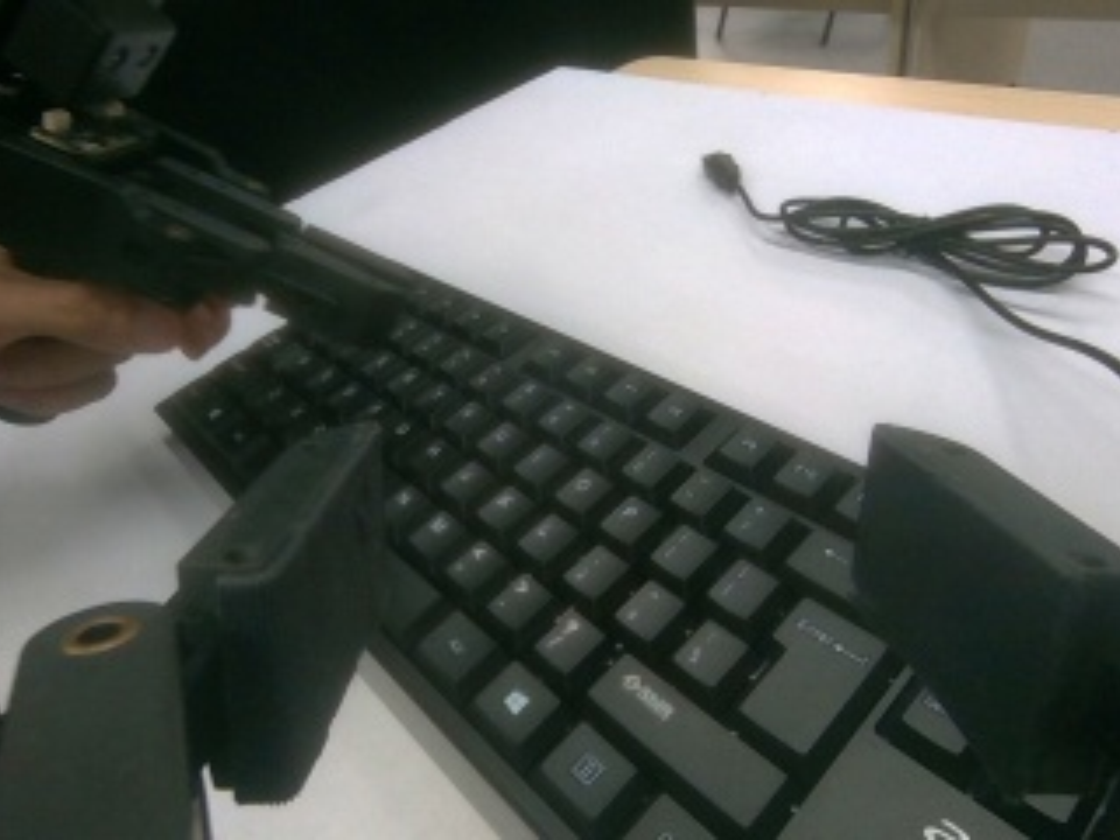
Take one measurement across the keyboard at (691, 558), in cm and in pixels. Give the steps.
Physical size ≈ 12.5 cm
Edge pixels: (471, 758), (816, 445)
Apparent size = √((816 - 471)² + (758 - 445)²) = 466 px
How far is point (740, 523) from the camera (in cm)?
20.1
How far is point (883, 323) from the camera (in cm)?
28.8
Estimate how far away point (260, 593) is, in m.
0.067
